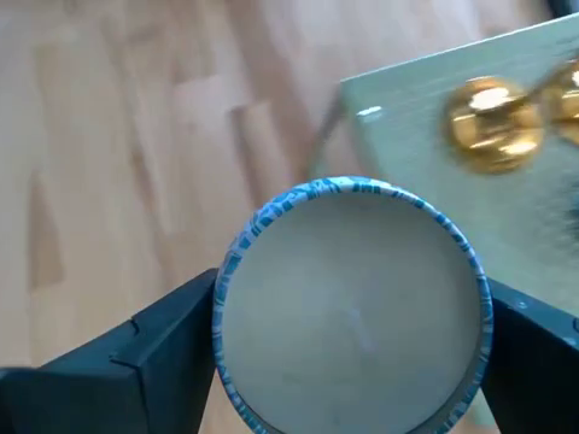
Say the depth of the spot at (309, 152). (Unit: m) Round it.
It's 0.40 metres away.
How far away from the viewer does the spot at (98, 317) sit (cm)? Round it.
36 centimetres.
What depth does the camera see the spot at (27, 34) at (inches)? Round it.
It's about 16 inches away.
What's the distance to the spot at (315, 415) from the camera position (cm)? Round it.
Around 8 centimetres.
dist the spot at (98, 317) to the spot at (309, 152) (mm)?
About 254 millimetres apart.
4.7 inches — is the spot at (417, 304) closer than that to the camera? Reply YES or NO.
YES
